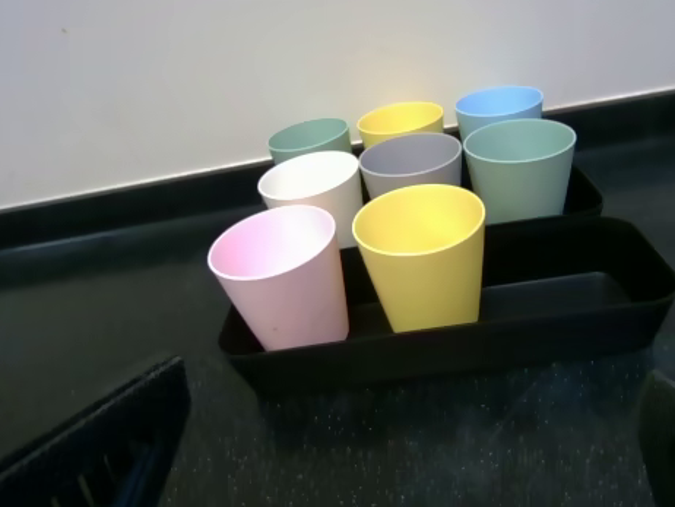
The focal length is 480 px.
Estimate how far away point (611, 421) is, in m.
0.236
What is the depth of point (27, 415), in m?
0.310
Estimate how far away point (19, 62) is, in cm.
42.5
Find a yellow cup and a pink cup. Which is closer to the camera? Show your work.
Yellow cup: pixel (418, 227), depth ~ 30.0 cm
Pink cup: pixel (301, 300), depth ~ 26.2 cm
Compare the depths: 26.2 < 30.0
Answer: pink cup
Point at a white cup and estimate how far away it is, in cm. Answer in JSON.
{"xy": [333, 190], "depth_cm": 32.2}
